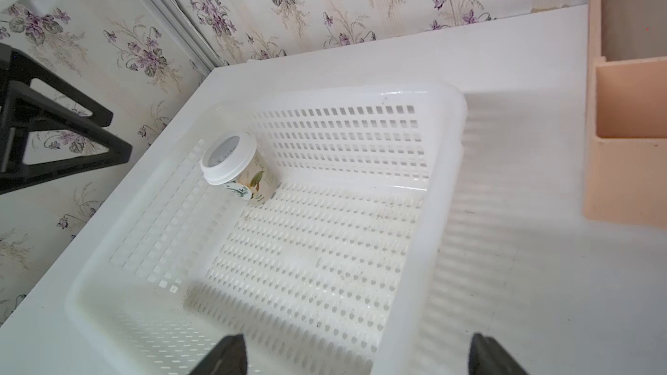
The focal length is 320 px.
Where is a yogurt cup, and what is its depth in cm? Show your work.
Pixel: (232, 165)
Endpoints: (213, 185), (261, 158)
Span in the image = sqrt((261 - 213)^2 + (185 - 158)^2) = 55 px
True span: about 6.4 cm
Distance = focal length * true span / span in the image = 320 * 6.4 / 55 = 37.2 cm
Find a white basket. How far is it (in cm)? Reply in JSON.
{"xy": [305, 271], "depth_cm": 33.7}
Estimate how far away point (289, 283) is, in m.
0.336
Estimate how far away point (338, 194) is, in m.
0.382
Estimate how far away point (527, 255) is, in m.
0.257
